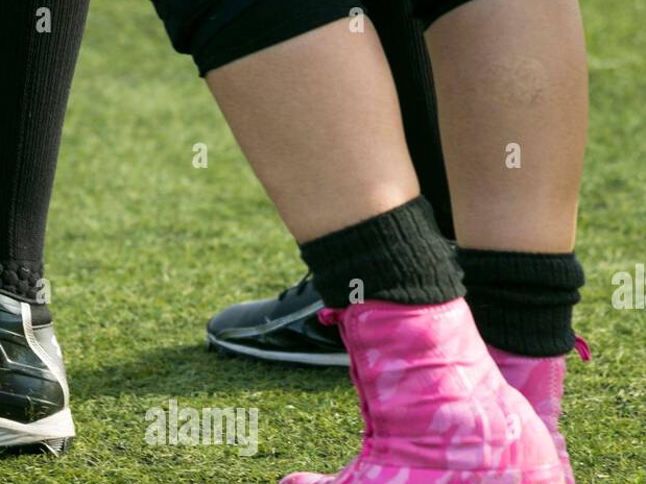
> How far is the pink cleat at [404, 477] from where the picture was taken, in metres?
I'd estimate 1.722 m.
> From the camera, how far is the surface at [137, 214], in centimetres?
Somewhere near 267.8 cm.
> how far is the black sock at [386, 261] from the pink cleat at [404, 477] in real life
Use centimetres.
~15.7 cm
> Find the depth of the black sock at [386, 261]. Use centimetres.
Approximately 166.9 cm.
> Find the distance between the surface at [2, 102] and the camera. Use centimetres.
The surface at [2, 102] sits about 196.8 cm away.
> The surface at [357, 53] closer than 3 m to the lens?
Yes.
